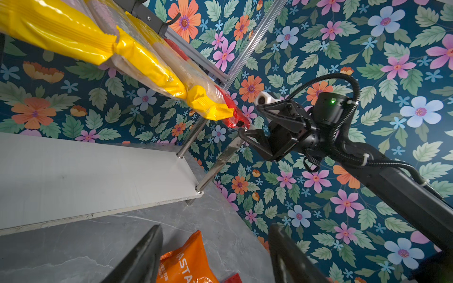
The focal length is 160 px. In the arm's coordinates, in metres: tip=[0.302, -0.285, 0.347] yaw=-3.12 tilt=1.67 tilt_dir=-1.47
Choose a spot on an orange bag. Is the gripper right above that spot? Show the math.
Orange bag: pixel (186, 259)
Going straight down, the gripper lands: below the picture
Offset right in the picture ≈ 0.097 m
Offset up in the picture ≈ 0.179 m
Picture right, in the arm's axes = (cos(yaw), sin(yaw)) = (cos(-3.12), sin(-3.12)) = (-1.000, -0.022)
Picture up, in the arm's axes = (-sin(yaw), cos(yaw)) = (0.022, -1.000)
Move = offset right · picture right + offset up · picture up = 0.097 · (-1.000, -0.022) + 0.179 · (0.022, -1.000) = (-0.093, -0.181) m
New position = tip + move = (0.302, -0.285) + (-0.093, -0.181) = (0.209, -0.466) m
Distance to move = √((-0.093)² + (-0.181)²) = 0.203 m
Lined up (within 0.02 m)? 0.203 ≥ 0.02, so no
